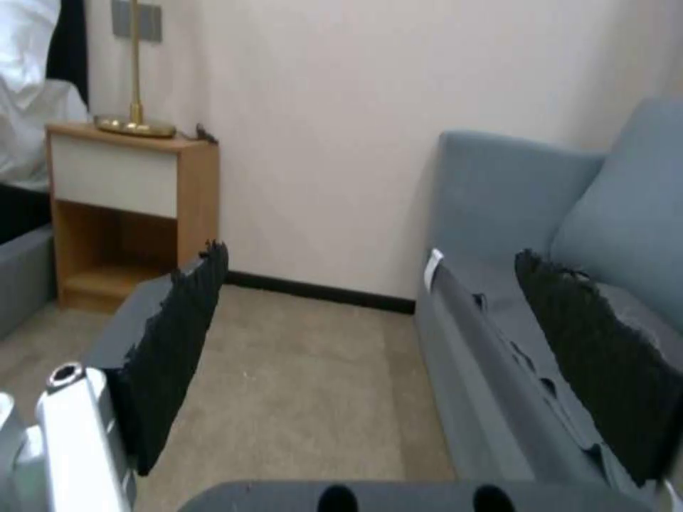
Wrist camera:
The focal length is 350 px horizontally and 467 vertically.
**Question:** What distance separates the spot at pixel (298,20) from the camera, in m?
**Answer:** Roughly 1.245m from the viewpoint.

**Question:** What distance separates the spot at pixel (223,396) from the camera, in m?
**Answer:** Roughly 0.901m from the viewpoint.

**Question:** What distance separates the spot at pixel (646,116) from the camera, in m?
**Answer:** Roughly 1.018m from the viewpoint.

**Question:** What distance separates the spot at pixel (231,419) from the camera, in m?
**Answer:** Roughly 0.843m from the viewpoint.

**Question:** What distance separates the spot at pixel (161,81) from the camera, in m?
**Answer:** Roughly 1.296m from the viewpoint.

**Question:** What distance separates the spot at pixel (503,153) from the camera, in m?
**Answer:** Roughly 1.166m from the viewpoint.

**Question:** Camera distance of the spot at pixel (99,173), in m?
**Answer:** Around 1.016m.

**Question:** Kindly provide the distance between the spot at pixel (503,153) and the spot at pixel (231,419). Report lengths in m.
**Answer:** Around 1.042m.

